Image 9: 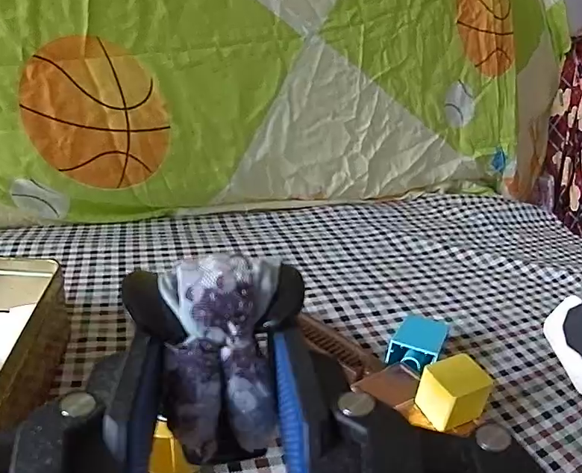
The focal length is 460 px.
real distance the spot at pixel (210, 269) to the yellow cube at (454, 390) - 0.16 m
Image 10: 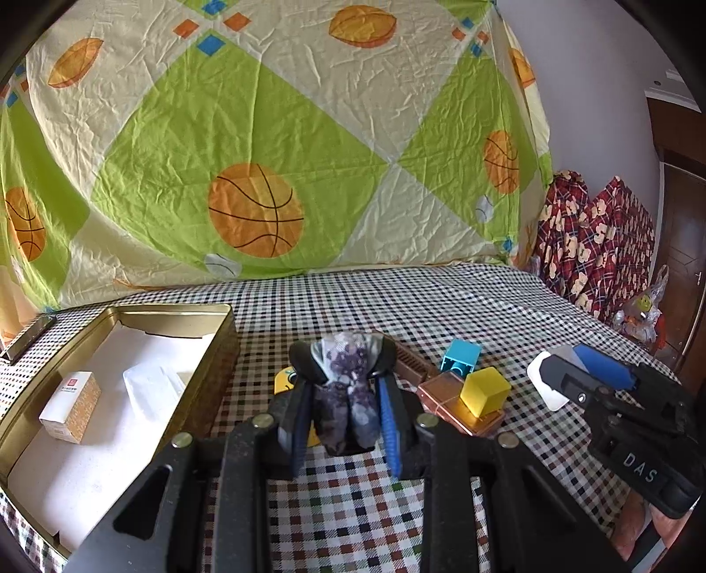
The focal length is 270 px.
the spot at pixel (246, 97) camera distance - 0.31 m
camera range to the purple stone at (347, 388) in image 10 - 0.10 m
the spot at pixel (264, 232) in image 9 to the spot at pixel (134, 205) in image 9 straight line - 0.14 m
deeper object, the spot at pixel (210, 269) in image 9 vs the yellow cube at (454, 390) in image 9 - the yellow cube at (454, 390) in image 9
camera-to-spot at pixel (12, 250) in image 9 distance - 0.39 m
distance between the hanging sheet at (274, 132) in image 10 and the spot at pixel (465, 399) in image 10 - 0.42 m
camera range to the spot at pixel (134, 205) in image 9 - 0.47 m
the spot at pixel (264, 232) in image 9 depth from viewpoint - 0.49 m
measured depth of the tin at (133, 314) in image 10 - 0.27 m
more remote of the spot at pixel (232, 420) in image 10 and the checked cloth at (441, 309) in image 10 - the checked cloth at (441, 309) in image 10
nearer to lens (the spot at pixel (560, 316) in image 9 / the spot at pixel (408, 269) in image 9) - the spot at pixel (560, 316) in image 9
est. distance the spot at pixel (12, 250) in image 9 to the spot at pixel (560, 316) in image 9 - 0.44 m
